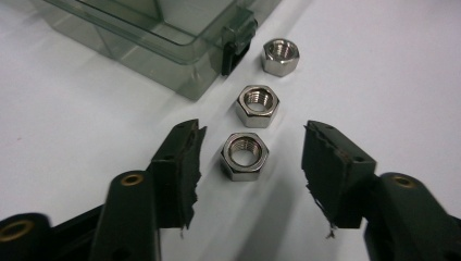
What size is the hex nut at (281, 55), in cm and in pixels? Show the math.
True span: about 2.4 cm
Edge pixels: (281, 38), (281, 76)
Span in pixels = 76 - 38 = 38 px
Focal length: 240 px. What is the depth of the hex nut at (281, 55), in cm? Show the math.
Distance from the camera = focal length * true span / span in pixels = 240 * 2.4 / 38 = 15.2 cm
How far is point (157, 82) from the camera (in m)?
0.142
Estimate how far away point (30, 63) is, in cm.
15.0
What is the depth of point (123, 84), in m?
0.143
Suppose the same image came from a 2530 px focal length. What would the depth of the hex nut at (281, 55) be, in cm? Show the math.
Distance from the camera = focal length * true span / span in pixels = 2530 * 2.4 / 38 = 159.8 cm
